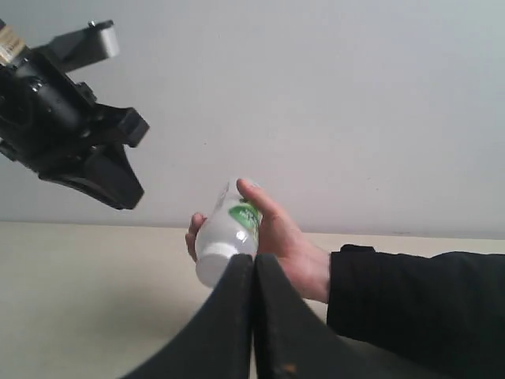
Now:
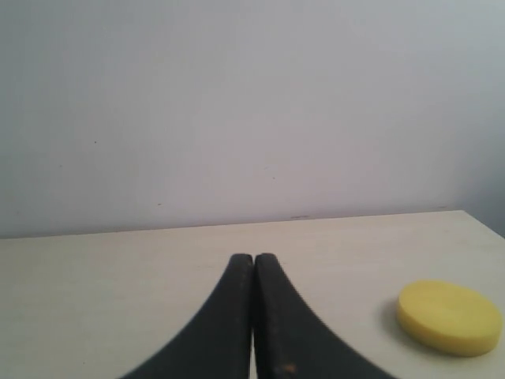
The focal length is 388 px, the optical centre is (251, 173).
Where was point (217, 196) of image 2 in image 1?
[317, 203]
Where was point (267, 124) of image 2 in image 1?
[376, 133]
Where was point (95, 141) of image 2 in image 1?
[207, 143]
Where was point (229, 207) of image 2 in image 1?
[328, 216]
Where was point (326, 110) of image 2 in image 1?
[443, 121]
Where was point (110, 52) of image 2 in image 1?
[227, 60]
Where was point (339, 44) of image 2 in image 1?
[464, 51]
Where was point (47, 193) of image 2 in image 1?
[162, 188]
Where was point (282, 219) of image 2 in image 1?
[383, 233]
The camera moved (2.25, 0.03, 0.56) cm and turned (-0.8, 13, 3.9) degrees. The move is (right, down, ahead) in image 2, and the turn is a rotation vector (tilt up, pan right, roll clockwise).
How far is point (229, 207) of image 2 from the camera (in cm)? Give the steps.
Match in image 1: (328, 216)
Lens distortion: small
Corrected for the turn = (328, 216) rotated by (0.8, -13, -3.9) degrees = (241, 207)
Parallax in x = 241 - 229 = 12 px
Pixels from centre = 241 - 251 = -10 px
Depth = (focal length * move right - pixels from centre * move ahead) / parallax = (388 * 2.25 - (-10) * 0.56) / 12 = (873 - (-5.6)) / 12 = 878.6 / 12 = 73.2 cm
